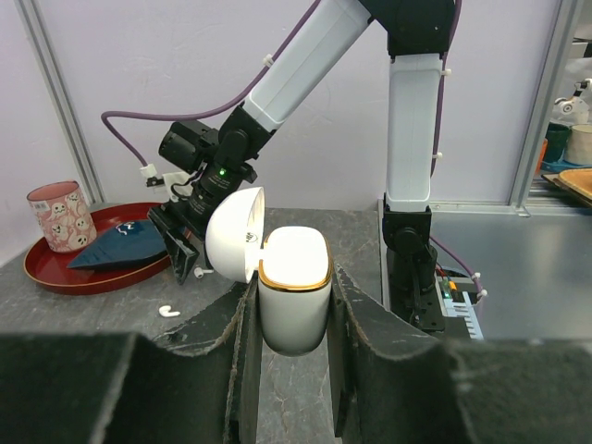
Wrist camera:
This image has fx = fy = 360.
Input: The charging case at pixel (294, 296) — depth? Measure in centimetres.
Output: 10.2 cm
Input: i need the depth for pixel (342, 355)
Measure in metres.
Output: 0.084 m
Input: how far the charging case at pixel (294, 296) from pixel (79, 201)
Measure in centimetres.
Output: 72.1 cm
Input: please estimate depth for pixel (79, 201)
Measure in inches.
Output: 26.9 in
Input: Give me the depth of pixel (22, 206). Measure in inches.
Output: 29.9 in
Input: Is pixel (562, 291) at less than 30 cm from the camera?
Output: no
